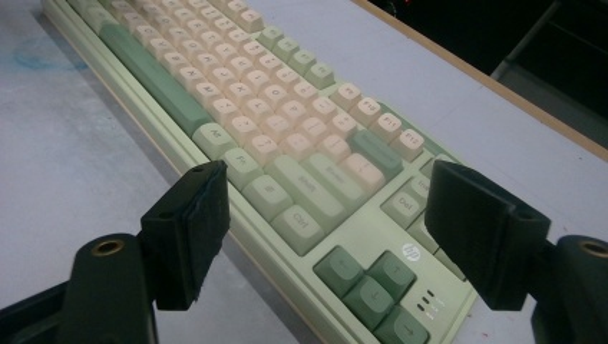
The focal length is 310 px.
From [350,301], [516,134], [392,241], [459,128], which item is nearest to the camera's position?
[350,301]

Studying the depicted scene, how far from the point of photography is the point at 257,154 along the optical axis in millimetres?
176

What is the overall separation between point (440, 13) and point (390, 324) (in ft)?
6.050

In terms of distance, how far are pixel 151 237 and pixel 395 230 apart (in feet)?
0.436

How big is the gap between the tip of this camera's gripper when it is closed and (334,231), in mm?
55

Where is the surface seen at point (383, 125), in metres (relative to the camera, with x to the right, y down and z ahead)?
(0.055, -0.032, 0.211)

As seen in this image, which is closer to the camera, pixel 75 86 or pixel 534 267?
pixel 534 267

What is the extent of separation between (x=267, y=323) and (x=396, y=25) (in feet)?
1.647

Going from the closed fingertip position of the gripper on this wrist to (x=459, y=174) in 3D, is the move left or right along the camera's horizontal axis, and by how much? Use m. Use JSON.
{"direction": "right", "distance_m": 0.036}

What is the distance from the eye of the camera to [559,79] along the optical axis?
4.246ft

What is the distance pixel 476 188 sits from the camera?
81 mm

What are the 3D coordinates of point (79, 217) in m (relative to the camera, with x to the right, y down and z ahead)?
(-0.112, 0.022, 0.155)

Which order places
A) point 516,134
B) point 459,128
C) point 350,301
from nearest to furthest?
point 350,301 → point 459,128 → point 516,134

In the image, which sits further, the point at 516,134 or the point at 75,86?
the point at 516,134

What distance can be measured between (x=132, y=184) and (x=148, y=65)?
0.266 ft

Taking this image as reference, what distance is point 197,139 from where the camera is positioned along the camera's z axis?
0.583 ft

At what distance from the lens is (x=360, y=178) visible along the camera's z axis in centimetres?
18.2

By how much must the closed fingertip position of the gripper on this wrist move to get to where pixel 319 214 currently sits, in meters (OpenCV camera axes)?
(-0.001, 0.013, 0.048)

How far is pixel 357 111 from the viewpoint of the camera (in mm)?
218

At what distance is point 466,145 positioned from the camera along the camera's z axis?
0.293 m

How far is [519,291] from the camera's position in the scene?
0.073 m

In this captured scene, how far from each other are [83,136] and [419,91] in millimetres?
308

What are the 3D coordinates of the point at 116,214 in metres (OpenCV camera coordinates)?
(-0.097, 0.021, 0.161)

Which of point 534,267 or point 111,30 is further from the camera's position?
point 111,30

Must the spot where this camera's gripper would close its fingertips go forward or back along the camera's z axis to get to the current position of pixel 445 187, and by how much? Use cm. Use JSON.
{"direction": "back", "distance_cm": 1.9}

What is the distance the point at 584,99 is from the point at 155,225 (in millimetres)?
1717

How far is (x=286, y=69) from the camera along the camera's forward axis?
227mm
